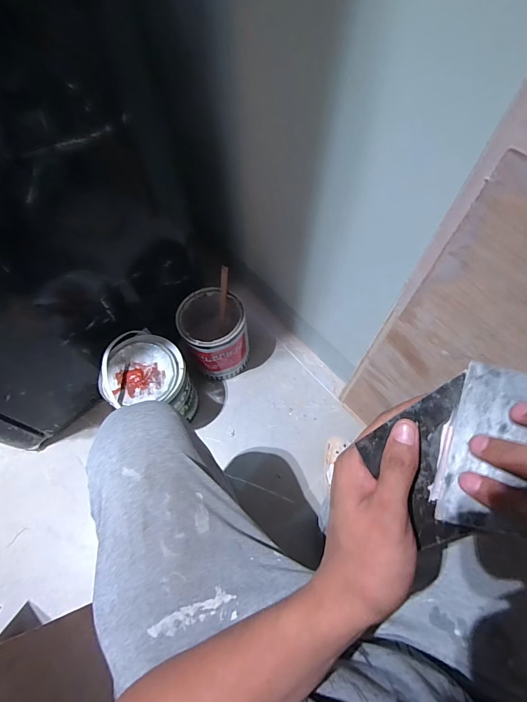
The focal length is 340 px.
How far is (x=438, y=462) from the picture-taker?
0.795ft

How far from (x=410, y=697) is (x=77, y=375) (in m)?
0.834

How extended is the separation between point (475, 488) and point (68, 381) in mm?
850

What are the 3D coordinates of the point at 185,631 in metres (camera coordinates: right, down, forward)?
(-0.080, 0.287, 0.352)

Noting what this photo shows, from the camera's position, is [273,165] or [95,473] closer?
[95,473]

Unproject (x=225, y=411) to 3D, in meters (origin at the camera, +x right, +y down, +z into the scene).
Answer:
(-0.102, 0.162, 0.927)

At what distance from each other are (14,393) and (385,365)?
72.6cm

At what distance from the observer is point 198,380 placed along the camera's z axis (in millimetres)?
951

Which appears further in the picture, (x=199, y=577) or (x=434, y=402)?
(x=199, y=577)

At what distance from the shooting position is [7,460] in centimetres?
89.6

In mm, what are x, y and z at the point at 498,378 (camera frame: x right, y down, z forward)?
(163, 19, 239)

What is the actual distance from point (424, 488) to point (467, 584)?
237mm

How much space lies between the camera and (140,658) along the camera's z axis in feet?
1.109

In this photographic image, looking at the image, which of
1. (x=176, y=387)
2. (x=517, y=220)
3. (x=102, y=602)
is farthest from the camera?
(x=176, y=387)

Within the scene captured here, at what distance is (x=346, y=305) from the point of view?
0.783 meters

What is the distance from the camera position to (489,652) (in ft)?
1.163

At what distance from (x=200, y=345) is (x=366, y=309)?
0.380 metres

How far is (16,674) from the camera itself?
383 mm

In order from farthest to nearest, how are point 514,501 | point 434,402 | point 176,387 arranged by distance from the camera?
point 176,387 → point 434,402 → point 514,501

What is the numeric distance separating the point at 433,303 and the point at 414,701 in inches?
16.16

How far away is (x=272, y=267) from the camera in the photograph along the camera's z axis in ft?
3.160

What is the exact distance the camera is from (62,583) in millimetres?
778
